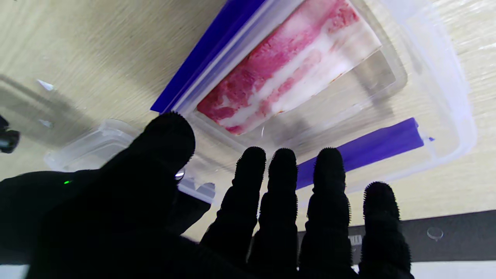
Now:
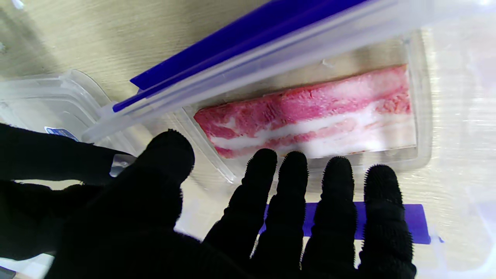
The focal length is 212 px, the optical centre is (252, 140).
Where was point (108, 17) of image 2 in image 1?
[115, 69]
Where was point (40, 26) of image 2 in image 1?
[70, 97]
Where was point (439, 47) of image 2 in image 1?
out of view
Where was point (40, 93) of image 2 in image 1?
[89, 147]
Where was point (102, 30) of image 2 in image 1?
[114, 81]
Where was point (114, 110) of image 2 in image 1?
hidden
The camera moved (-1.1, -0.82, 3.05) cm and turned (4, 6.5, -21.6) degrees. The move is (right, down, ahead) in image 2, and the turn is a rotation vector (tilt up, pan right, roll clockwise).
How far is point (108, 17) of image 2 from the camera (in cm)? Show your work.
In image 1: (115, 69)
Lens distortion: small
Without the rotation = (115, 69) rotated by (-4, -6.5, 21.6) degrees = (120, 29)
Shift in x = 120 - 108 = 12 px
Pixels from centre = 120 - 252 = -132 px
Depth = (focal length * move right - pixels from centre * move ahead) / shift = (212 * (-1.1) - (-132) * 3.05) / 12 = (-233.2 - (-402.6)) / 12 = 169.4 / 12 = 14.1 cm
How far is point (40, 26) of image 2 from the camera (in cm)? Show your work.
In image 1: (70, 97)
Lens distortion: too large to triangulate
Estimated depth: about 16.0 cm
